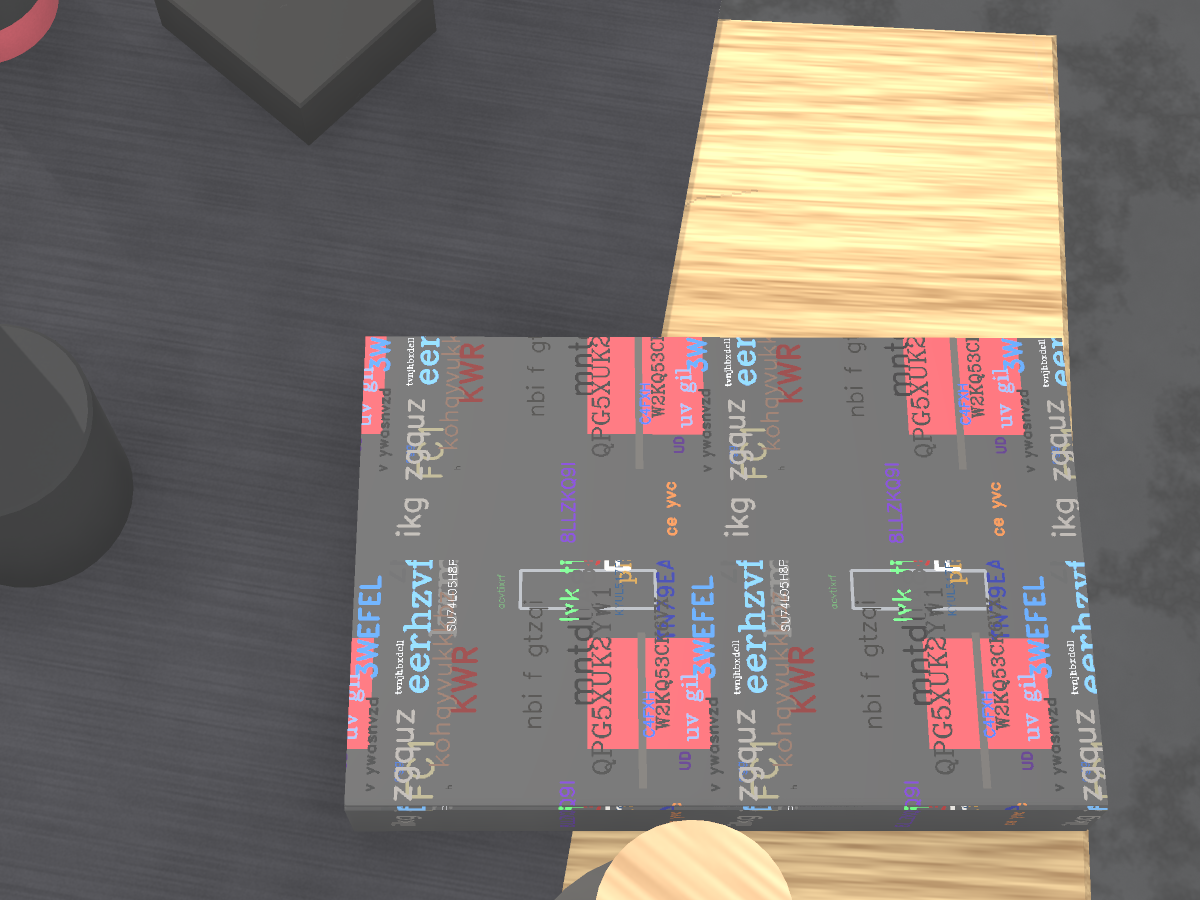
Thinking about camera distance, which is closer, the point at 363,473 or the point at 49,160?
the point at 363,473

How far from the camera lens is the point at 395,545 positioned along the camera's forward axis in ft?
1.806

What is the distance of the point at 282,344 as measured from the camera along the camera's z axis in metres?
0.601

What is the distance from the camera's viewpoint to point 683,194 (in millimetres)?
622

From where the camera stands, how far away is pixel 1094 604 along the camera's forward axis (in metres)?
1.341

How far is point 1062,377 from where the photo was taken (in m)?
0.571

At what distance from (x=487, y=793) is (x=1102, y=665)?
34.44 inches

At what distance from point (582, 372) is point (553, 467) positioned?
29mm

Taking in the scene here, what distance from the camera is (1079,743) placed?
1.743 feet

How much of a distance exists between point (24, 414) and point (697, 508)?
0.581 ft

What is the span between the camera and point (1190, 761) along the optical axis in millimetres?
1301

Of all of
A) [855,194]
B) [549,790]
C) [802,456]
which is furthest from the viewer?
[855,194]

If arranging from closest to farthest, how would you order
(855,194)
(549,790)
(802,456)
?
(549,790)
(802,456)
(855,194)

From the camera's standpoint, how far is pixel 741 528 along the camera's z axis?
0.553 m

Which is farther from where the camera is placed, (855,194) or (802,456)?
(855,194)

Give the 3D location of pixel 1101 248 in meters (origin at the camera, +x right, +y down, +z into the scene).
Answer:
(0.349, -0.140, 1.442)

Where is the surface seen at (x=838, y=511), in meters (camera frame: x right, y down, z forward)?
(0.064, 0.016, 0.555)

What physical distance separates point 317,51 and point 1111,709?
85.8 cm

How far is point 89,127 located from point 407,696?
0.214m

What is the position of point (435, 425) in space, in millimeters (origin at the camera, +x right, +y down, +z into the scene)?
(-45, -7, 564)

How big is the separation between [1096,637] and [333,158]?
838 mm

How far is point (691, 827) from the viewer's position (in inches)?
12.38
